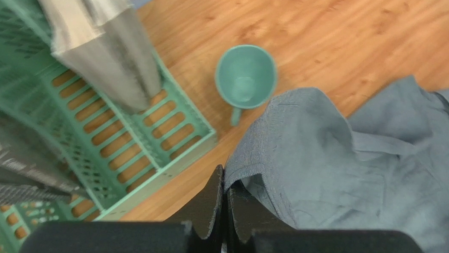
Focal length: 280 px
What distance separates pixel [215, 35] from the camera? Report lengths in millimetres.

474 millimetres

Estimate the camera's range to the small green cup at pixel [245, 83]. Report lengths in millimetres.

448 millimetres

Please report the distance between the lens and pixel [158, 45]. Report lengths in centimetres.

46.8 centimetres

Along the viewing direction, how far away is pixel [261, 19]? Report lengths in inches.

18.9 inches

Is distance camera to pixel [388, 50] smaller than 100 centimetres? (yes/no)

yes

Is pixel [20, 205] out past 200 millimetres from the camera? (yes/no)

yes

